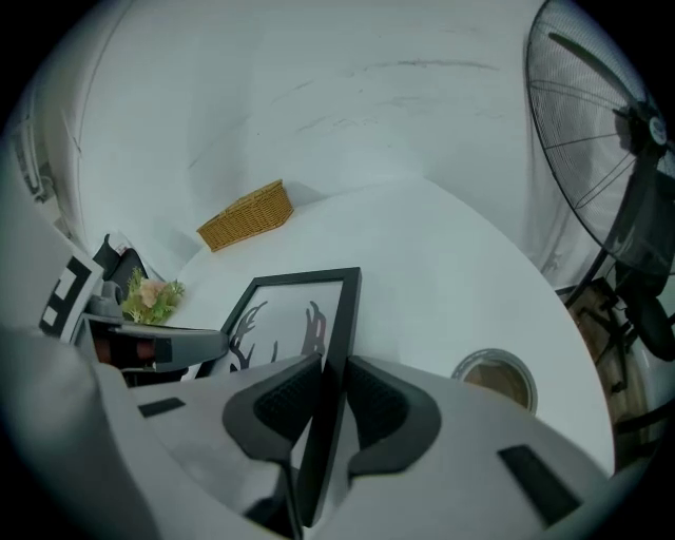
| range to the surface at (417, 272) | 0.151m |
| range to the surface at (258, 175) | 0.414m |
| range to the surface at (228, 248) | 0.412m |
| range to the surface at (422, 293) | 0.132m |
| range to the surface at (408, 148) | 0.325m |
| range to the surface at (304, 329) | 0.133m |
